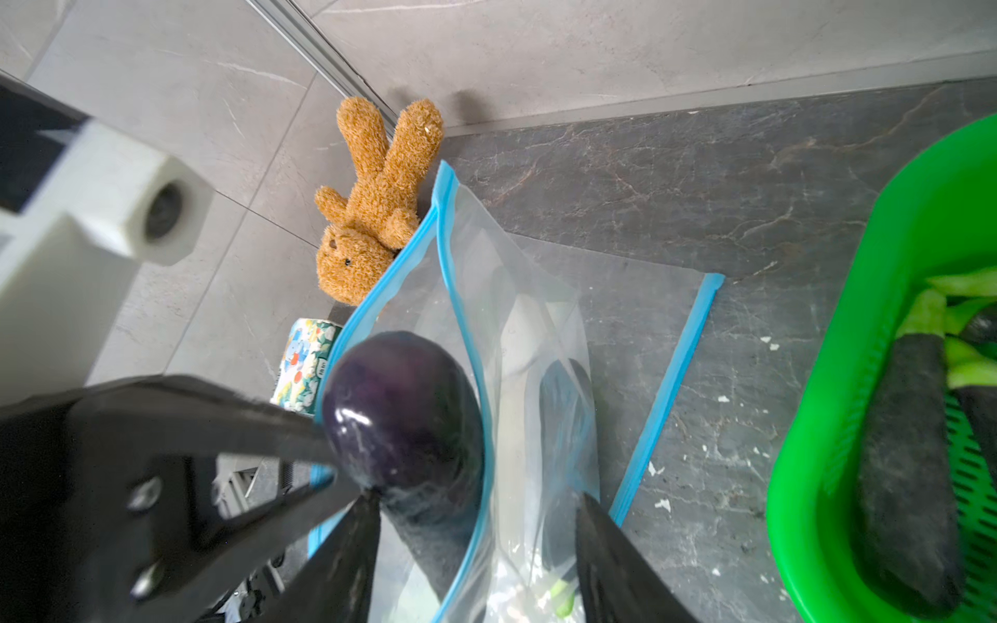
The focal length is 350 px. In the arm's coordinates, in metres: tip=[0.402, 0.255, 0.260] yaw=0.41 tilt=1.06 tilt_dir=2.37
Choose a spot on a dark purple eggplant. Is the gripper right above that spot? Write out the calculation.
Dark purple eggplant: pixel (405, 415)
Where the gripper would land: (653, 509)
Gap right in the picture ≈ -0.006 m
Gap up in the picture ≈ 0.020 m
Picture right, in the arm's axes = (cos(yaw), sin(yaw)) = (cos(0.41), sin(0.41)) = (0.917, 0.399)
Picture up, in the arm's axes = (-sin(yaw), cos(yaw)) = (-0.399, 0.917)
Move = gap right · picture right + gap up · picture up = -0.006 · (0.917, 0.399) + 0.020 · (-0.399, 0.917) = (-0.013, 0.016) m
Goal = tip + move = (0.402, 0.255) + (-0.013, 0.016) = (0.389, 0.271) m
Distance to move = √((-0.013)² + 0.016²) = 0.021 m
Lined up (within 0.02 m)? 0.021 ≥ 0.02, so no
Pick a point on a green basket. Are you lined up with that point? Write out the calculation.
Green basket: pixel (863, 323)
Where the gripper would land: (653, 509)
Gap right in the picture ≈ 0.130 m
Gap up in the picture ≈ 0.079 m
Picture right, in the arm's axes = (cos(yaw), sin(yaw)) = (cos(0.41), sin(0.41)) = (0.917, 0.399)
Picture up, in the arm's axes = (-sin(yaw), cos(yaw)) = (-0.399, 0.917)
Move = gap right · picture right + gap up · picture up = 0.130 · (0.917, 0.399) + 0.079 · (-0.399, 0.917) = (0.088, 0.124) m
Goal = tip + move = (0.402, 0.255) + (0.088, 0.124) = (0.490, 0.379) m
Distance to move = √(0.088² + 0.124²) = 0.152 m
Lined up (within 0.02 m)? 0.152 ≥ 0.02, so no
